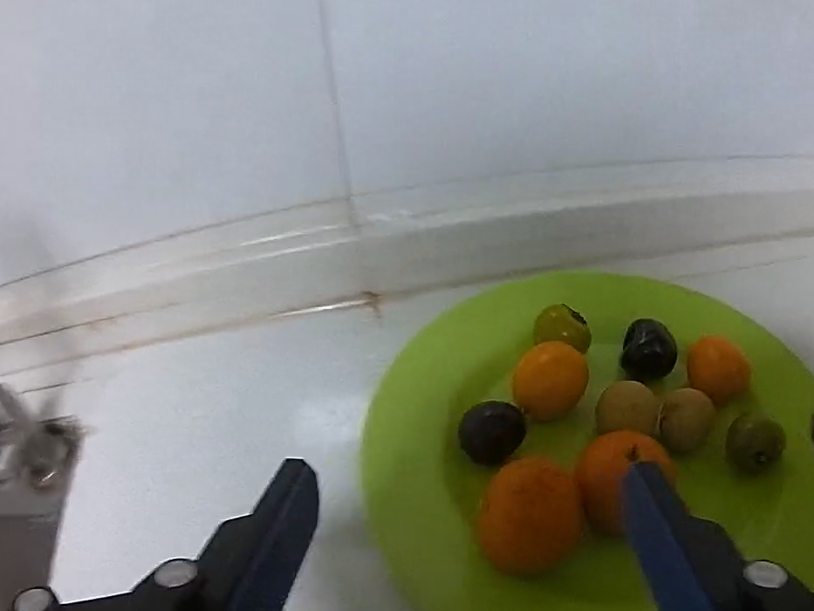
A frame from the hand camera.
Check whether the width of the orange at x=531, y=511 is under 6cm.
yes
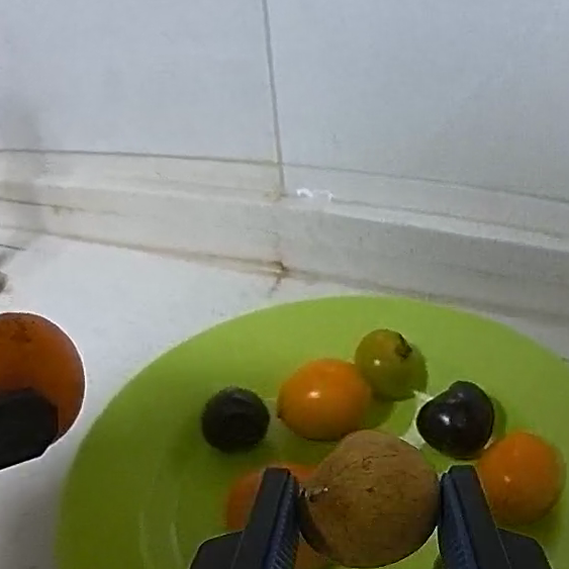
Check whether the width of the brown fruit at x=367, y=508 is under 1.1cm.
no
